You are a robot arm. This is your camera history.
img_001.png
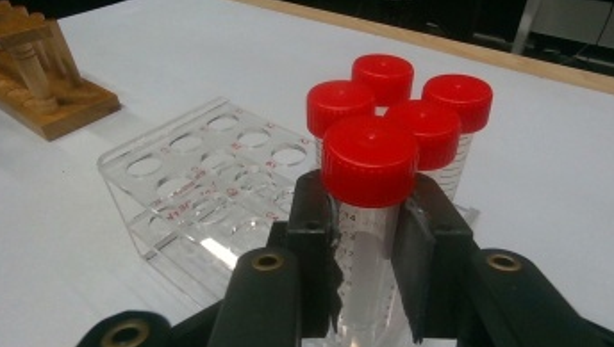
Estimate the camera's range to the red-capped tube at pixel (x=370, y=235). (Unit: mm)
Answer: Looks like 83 mm.
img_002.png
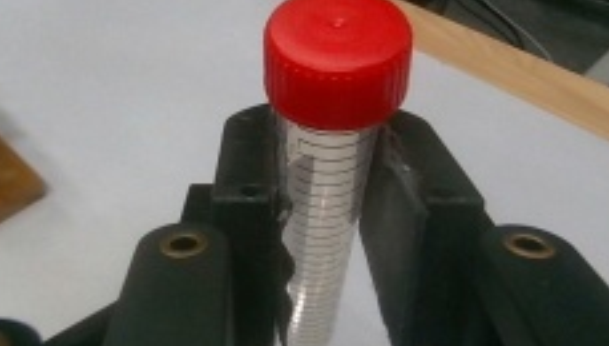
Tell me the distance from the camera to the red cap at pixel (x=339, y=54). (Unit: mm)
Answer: Around 64 mm.
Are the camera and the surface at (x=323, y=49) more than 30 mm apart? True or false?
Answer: true
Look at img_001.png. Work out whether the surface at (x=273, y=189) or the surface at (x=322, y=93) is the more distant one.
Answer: The surface at (x=273, y=189) sits farther back.
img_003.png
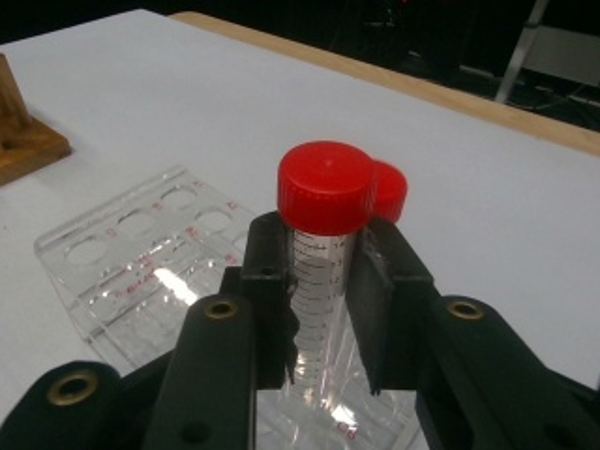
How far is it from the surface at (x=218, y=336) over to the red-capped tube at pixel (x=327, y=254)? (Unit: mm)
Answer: Looks like 32 mm.
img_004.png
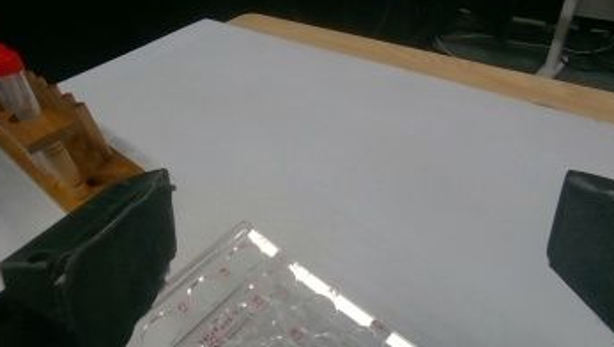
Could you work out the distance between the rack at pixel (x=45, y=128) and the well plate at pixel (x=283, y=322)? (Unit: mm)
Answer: Estimated: 233 mm.
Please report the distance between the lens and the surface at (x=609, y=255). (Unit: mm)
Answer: Looks like 69 mm.
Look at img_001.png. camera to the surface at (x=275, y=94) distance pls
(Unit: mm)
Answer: About 381 mm.
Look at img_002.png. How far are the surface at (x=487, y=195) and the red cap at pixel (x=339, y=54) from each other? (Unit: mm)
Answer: Best guess: 324 mm.
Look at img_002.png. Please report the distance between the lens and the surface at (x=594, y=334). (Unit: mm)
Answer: Roughly 57 mm from the viewpoint.
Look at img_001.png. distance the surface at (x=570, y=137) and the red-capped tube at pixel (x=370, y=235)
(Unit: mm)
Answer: About 311 mm.
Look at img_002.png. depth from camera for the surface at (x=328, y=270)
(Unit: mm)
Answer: Maybe 102 mm.
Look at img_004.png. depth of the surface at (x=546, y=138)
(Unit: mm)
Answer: It's 337 mm away.
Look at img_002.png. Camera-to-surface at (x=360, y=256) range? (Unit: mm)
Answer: I'd say 327 mm.
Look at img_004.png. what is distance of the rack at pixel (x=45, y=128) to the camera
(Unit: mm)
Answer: The camera is 281 mm from the rack at pixel (x=45, y=128).
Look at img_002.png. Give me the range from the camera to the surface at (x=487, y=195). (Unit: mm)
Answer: I'd say 368 mm.
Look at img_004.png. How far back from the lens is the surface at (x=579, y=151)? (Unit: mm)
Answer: About 321 mm from the camera.
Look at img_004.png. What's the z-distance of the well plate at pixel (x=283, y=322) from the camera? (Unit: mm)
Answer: The depth is 167 mm.
